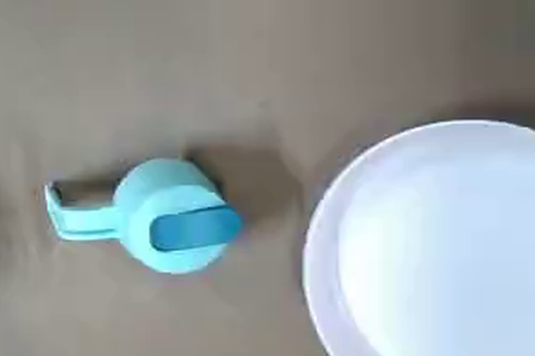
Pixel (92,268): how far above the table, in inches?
0.0
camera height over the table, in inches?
15.4
